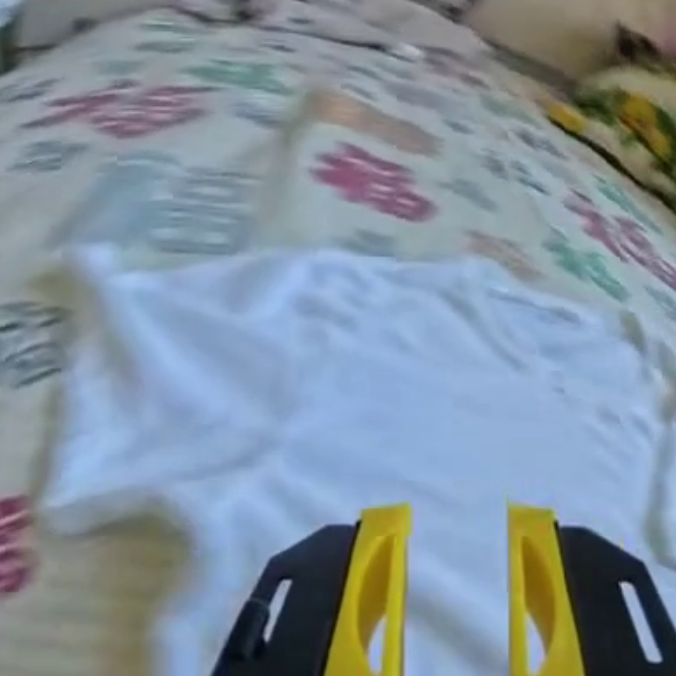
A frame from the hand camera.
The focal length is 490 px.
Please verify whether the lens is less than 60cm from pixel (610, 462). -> Yes
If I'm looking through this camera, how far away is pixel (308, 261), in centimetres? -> ~35.3cm
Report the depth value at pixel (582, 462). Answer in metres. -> ~0.273m
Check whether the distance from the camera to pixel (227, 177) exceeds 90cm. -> No
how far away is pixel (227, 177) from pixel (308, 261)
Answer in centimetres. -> ~12.9cm
